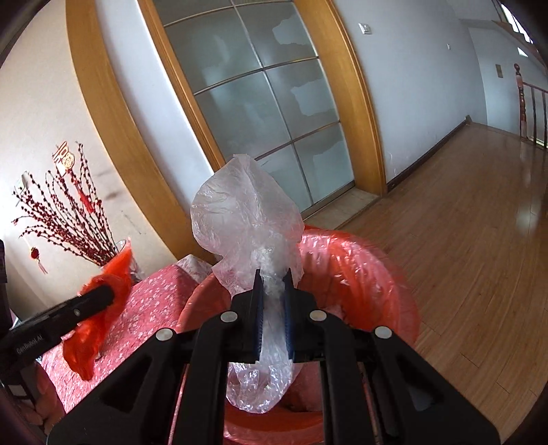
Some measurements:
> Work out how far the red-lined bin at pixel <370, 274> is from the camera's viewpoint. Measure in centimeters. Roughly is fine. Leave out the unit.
24
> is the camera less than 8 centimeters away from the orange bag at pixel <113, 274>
no
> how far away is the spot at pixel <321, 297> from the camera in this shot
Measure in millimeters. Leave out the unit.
362
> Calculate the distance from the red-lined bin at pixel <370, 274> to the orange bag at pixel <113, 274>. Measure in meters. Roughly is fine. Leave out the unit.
0.28
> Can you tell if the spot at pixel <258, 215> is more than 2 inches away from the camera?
yes
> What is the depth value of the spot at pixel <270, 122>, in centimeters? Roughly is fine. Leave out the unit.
119
